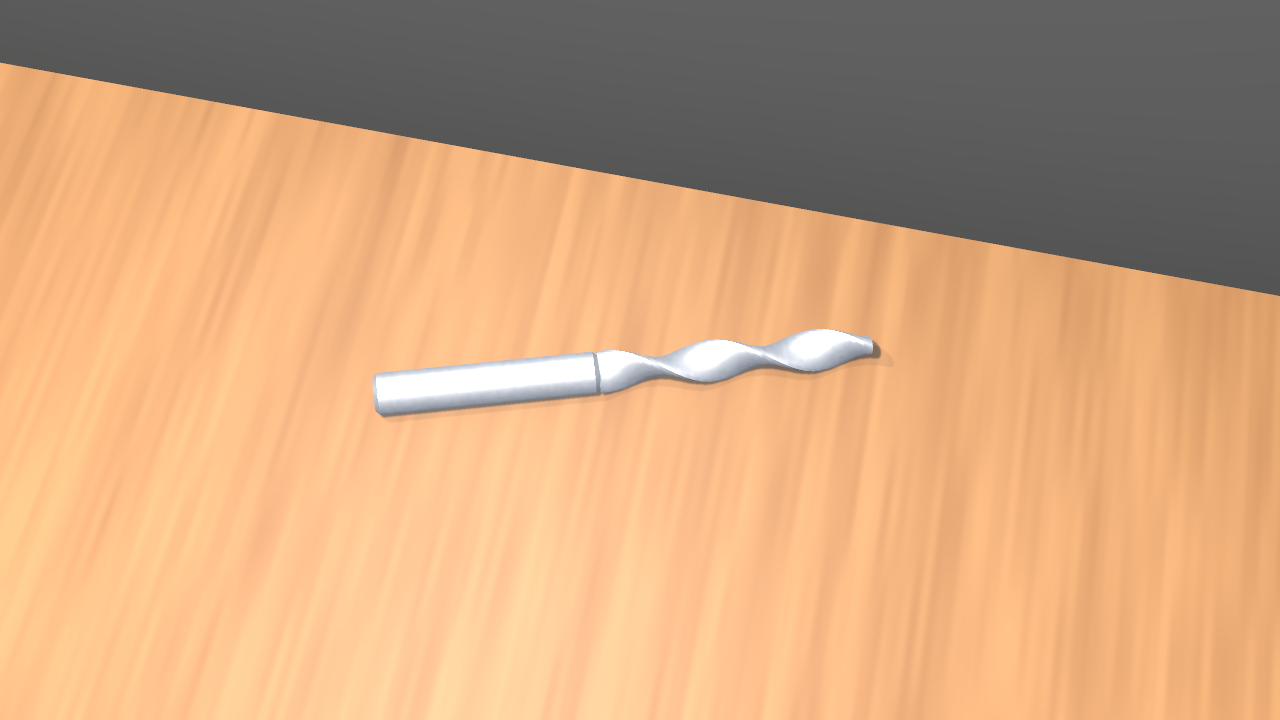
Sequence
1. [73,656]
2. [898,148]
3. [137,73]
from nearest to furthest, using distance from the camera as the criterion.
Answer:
[73,656]
[898,148]
[137,73]

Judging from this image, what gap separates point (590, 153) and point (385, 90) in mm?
36

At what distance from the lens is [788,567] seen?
38.4 centimetres

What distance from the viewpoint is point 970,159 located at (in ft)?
1.335

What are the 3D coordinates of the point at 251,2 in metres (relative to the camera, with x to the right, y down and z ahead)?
(-0.064, -0.059, 0.421)

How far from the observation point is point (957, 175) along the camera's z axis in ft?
1.347

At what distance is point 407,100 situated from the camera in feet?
1.412

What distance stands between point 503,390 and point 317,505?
0.034m

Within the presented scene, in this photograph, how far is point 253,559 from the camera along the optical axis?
1.269ft

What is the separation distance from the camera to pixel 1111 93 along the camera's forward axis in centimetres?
38.7

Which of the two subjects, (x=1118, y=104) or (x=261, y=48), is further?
(x=261, y=48)

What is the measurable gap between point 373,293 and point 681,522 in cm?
6.7

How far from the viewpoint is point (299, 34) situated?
1.391 feet

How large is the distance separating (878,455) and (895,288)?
33 mm

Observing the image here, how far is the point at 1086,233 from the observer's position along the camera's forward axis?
0.414 m

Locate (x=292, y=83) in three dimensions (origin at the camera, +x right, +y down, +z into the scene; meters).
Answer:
(-0.059, -0.047, 0.435)

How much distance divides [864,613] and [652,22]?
9.8 cm

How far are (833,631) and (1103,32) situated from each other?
97 mm

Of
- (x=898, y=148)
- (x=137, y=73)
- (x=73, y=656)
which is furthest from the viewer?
(x=137, y=73)

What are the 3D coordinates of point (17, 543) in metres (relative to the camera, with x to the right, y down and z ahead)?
(-0.095, 0.028, 0.389)

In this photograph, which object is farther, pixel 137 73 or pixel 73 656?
pixel 137 73

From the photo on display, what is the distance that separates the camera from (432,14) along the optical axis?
1.351ft

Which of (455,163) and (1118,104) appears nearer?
(1118,104)
